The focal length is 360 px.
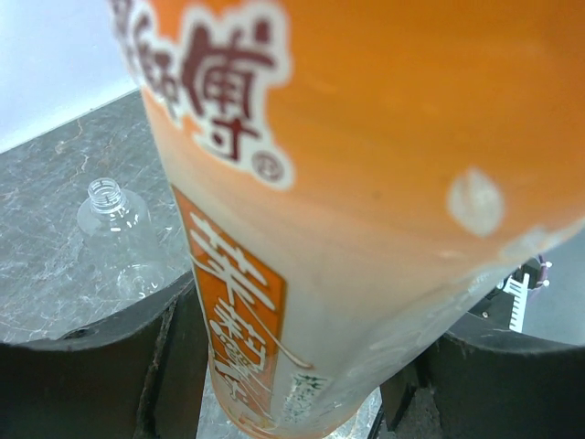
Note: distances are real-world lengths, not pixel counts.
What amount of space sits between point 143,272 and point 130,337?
0.446 meters

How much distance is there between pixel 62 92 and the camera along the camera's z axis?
0.669 m

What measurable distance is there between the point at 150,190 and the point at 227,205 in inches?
22.72

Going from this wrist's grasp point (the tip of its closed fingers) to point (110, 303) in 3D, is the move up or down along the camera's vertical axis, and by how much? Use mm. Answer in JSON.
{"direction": "down", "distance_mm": 85}

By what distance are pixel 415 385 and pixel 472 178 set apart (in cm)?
6.6

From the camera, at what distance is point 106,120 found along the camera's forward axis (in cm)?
69.1

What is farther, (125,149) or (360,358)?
(125,149)

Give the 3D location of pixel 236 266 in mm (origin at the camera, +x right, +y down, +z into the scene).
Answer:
(-11, 8, 64)

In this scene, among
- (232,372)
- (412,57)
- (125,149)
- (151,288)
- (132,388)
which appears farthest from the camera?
(125,149)

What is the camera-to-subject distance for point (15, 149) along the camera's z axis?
1.988 ft

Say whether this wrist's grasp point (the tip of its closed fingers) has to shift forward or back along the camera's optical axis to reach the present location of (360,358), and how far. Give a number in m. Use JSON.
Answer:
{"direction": "back", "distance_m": 0.074}

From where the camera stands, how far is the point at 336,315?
2.46 inches

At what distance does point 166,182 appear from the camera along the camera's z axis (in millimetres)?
598

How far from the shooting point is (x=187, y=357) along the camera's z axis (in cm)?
10.5

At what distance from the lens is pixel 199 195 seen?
5.7cm

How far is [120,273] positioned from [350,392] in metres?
0.458

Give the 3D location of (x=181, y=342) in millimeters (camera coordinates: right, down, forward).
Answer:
(-32, 34, 99)

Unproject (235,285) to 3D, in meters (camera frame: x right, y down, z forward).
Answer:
(-0.012, 0.012, 0.069)

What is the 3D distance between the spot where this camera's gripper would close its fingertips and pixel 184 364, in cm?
6.1

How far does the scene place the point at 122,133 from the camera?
0.669 m

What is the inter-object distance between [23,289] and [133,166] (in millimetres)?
255

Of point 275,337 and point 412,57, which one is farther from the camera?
point 275,337

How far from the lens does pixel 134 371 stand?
7.1 cm

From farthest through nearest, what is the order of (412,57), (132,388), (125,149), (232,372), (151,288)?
(125,149), (151,288), (232,372), (132,388), (412,57)

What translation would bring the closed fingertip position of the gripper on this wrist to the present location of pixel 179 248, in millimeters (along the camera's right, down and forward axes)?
(-169, 21, 365)

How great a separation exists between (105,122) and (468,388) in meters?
0.774

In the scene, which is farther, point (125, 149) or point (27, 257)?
point (125, 149)
